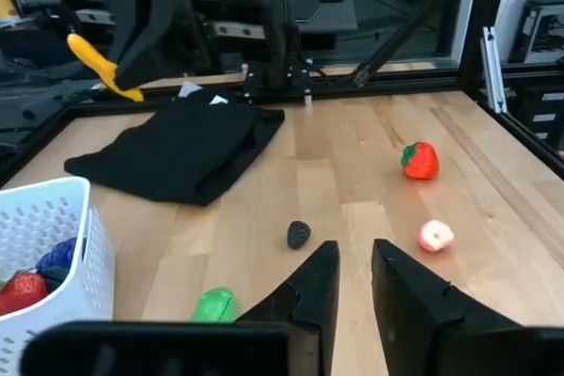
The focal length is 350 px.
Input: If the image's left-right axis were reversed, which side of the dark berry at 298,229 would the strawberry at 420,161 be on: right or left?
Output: left
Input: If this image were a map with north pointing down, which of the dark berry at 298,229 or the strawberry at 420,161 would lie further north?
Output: the dark berry
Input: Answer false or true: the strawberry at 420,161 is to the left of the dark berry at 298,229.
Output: false
